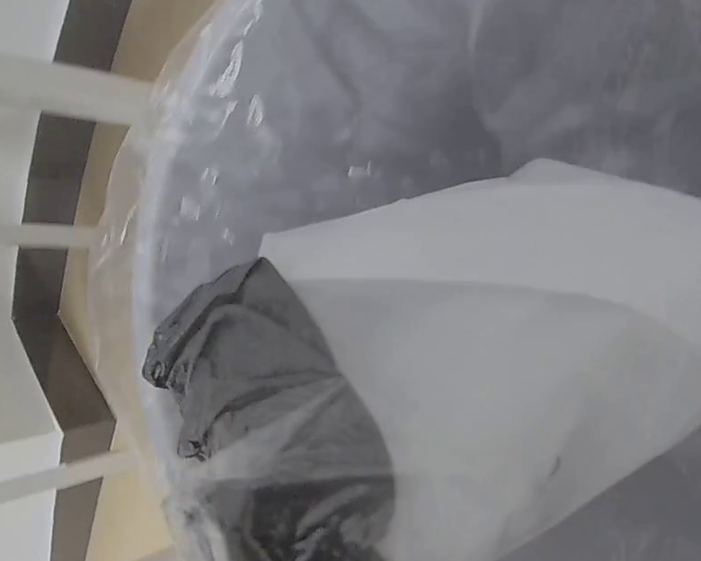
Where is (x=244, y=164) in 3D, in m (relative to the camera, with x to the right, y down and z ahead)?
(-0.034, -0.038, 0.145)

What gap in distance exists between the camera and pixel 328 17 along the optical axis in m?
0.122

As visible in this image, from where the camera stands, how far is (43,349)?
701 millimetres

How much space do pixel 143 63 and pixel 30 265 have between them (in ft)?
1.323

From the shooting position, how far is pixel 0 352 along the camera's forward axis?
64.9cm

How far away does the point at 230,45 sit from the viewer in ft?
0.391

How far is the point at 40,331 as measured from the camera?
2.405 ft

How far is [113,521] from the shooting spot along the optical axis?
736mm

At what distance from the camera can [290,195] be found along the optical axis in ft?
0.522

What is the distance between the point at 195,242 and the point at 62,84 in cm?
21.4

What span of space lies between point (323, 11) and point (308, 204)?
66mm

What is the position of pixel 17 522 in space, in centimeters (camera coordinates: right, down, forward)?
(-58.4, 42.4, 62.9)

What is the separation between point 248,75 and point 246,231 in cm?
5.2

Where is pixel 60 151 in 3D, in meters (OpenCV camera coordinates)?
(-0.454, -0.212, 0.642)

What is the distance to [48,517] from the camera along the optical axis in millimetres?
683

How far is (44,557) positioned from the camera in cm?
73.0
